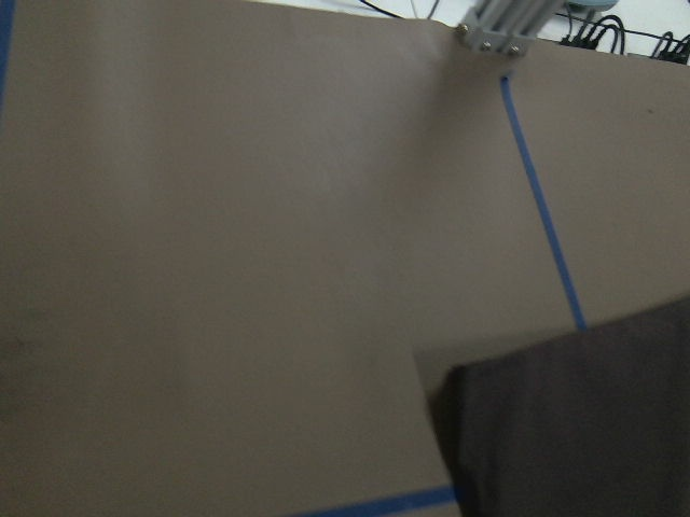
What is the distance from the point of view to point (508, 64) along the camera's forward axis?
471mm

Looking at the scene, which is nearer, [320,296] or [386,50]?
[320,296]

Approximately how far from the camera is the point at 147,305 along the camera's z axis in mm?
293

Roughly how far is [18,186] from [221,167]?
0.399ft

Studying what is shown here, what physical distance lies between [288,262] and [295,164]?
79mm

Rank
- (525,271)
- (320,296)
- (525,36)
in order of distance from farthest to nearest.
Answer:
(525,36) → (525,271) → (320,296)

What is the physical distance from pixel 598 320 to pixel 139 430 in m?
0.323

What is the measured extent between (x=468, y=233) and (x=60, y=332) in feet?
0.907

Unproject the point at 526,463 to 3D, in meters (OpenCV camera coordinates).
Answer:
(0.113, 0.126, 0.313)

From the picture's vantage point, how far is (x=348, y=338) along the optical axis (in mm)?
317

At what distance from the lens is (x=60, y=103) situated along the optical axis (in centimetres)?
33.2

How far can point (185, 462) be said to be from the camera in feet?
0.865

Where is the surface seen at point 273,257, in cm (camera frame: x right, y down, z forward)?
(-4.7, -0.2, 32.7)

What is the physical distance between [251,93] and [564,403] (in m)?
0.316

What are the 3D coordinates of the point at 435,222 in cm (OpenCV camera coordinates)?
(6.7, -2.9, 37.5)

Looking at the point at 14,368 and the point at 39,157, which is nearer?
the point at 14,368

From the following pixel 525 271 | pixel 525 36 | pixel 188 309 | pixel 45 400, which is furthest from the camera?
pixel 525 36

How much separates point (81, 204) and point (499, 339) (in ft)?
0.938

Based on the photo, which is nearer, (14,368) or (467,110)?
(14,368)

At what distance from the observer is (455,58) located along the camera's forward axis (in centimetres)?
45.8

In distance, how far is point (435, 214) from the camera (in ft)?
1.239

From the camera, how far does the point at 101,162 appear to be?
322 millimetres

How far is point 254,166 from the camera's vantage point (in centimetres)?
35.3
